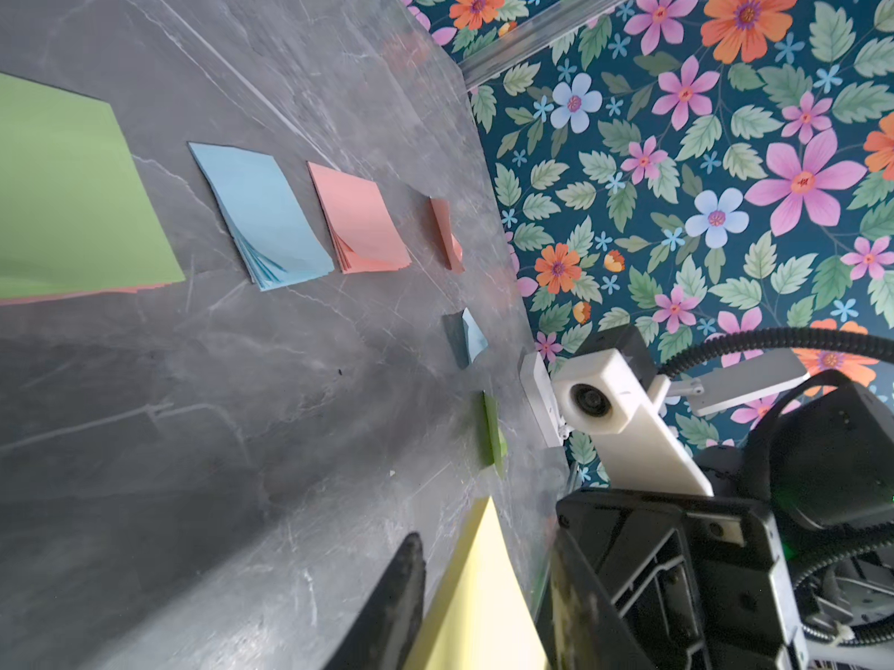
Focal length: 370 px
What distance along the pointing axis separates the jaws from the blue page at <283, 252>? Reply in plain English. 147 millimetres along the approach axis.
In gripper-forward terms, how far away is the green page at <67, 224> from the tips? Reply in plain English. Looks like 77 millimetres.
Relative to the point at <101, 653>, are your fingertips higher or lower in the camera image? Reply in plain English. The fingertips are higher in the camera image.
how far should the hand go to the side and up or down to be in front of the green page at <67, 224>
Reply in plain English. I'd say 156 millimetres to the left and 61 millimetres up.
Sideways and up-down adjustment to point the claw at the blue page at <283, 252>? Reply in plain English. Just 119 millimetres to the left and 33 millimetres up.
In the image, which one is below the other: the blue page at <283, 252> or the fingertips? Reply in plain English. In the image, the fingertips are below the blue page at <283, 252>.
